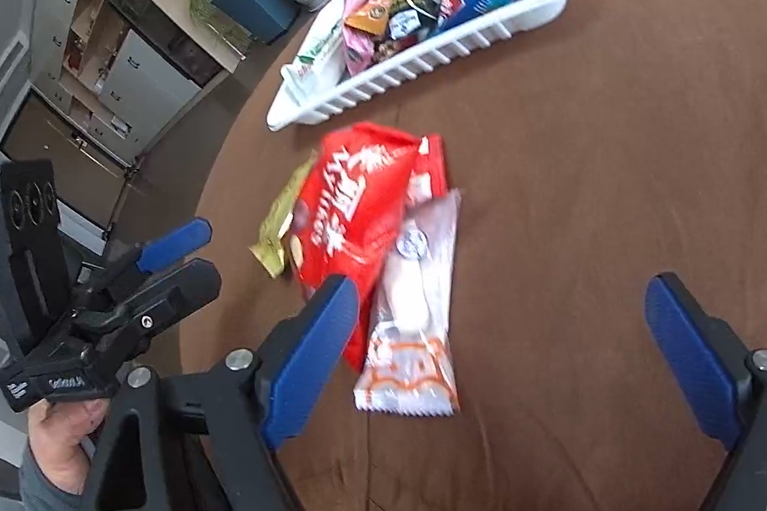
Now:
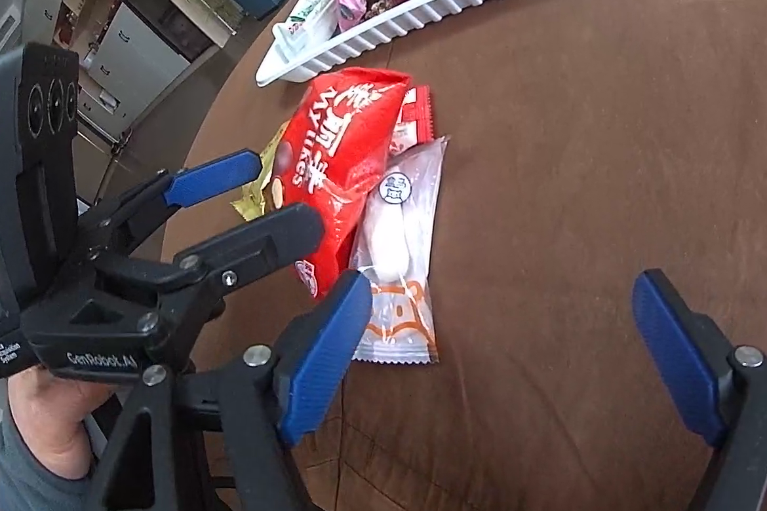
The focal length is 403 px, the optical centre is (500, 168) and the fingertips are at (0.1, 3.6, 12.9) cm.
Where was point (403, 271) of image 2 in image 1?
[423, 327]
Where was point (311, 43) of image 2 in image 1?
[321, 86]
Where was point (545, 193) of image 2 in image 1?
[559, 248]
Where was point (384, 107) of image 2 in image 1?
[397, 169]
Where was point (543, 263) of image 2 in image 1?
[558, 318]
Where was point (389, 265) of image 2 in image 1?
[409, 321]
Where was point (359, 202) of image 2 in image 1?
[378, 261]
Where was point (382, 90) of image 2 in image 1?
[394, 153]
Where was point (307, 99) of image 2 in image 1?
[320, 158]
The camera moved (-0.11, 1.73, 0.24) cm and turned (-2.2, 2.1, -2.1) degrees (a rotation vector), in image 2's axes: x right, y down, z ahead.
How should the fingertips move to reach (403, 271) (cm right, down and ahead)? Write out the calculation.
Same point in image 1: (423, 327)
Lens distortion: too large to triangulate
Depth: about 15.5 cm
Right of the camera: about -3.9 cm
Down from the camera: about 4.2 cm
Offset = (right, down, depth) - fingertips = (-3.9, 4.2, 15.5) - (0.1, 3.6, 12.9) = (-4.0, 0.6, 2.6) cm
Between the fingers? no
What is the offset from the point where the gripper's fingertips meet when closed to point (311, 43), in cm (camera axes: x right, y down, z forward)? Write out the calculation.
Same point in image 1: (321, 86)
Lens distortion: too large to triangulate
Depth: about 29.5 cm
Right of the camera: about -15.5 cm
Down from the camera: about -10.3 cm
Offset = (right, down, depth) - fingertips = (-15.5, -10.3, 29.5) - (0.1, 3.6, 12.9) = (-15.6, -13.9, 16.6) cm
Between the fingers? no
